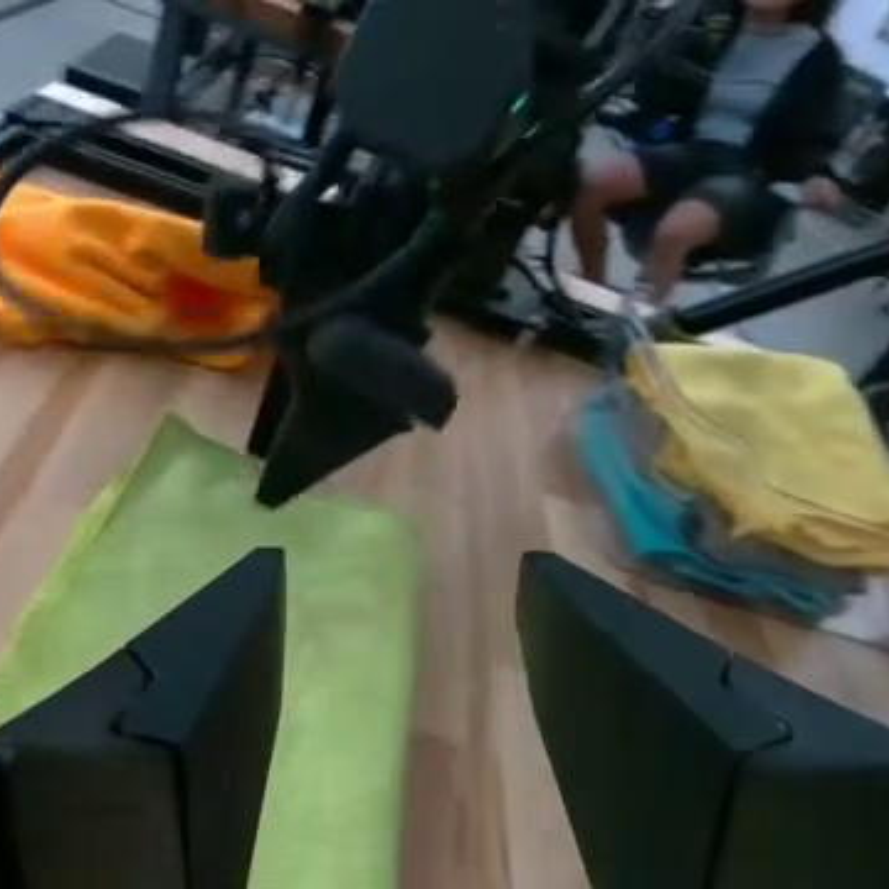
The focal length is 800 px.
Which border of the image, right or left, is nearer to the yellow towel near <774, 445>?
Answer:
right
Relative to the yellow towel near <774, 445>, is the camera's pointing error a rightward one?
Answer:
no
